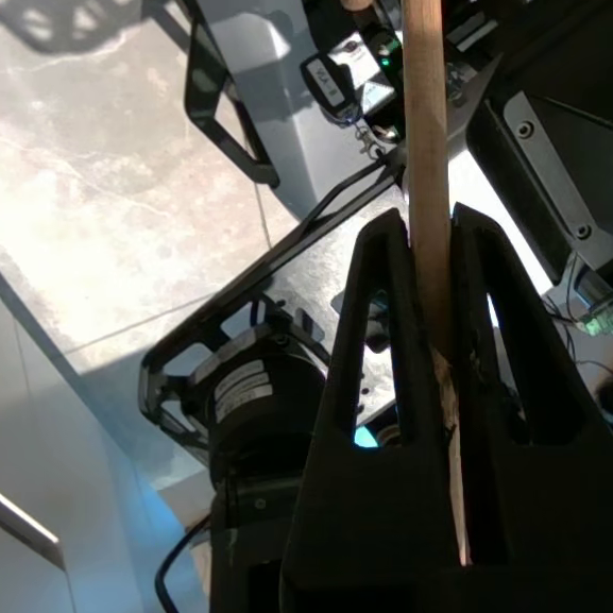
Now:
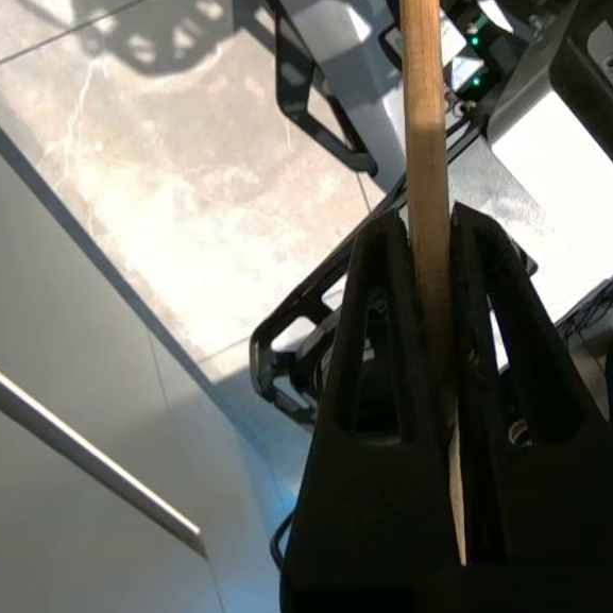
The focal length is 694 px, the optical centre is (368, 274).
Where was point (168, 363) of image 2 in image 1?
[32, 351]
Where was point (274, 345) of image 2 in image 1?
[165, 369]
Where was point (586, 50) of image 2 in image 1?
[502, 114]
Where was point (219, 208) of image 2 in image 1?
[105, 198]
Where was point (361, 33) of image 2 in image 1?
[279, 50]
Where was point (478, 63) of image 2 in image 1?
[388, 90]
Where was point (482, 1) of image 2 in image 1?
[399, 32]
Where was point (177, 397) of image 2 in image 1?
[41, 384]
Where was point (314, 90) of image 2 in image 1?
[224, 99]
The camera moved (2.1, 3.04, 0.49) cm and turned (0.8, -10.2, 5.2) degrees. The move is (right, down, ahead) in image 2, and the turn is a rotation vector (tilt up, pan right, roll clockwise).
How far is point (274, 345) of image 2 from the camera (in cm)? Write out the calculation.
Match in image 1: (165, 369)
Lens distortion: small
With the camera's turn undone = (165, 369) rotated by (-0.8, 10.2, -5.2) degrees = (303, 387)
Parallax in y = 387 - 345 = 42 px
Pixels from centre = 387 - 274 = 113 px
Depth = (focal length * move down - pixels from centre * move ahead) / parallax = (694 * 3.04 - 113 * 0.49) / 42 = (2109.76 - 55.37) / 42 = 2054.39 / 42 = 48.9 cm
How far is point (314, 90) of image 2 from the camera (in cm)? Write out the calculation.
Match in image 1: (224, 99)
Lens distortion: small
With the camera's turn undone = (224, 99) rotated by (-0.8, 10.2, -5.2) degrees = (335, 121)
Parallax in y = 121 - 90 = 31 px
Pixels from centre = 121 - 274 = -153 px
Depth = (focal length * move down - pixels from centre * move ahead) / parallax = (694 * 3.04 - (-153) * 0.49) / 31 = (2109.76 - (-74.97)) / 31 = 2184.73 / 31 = 70.5 cm
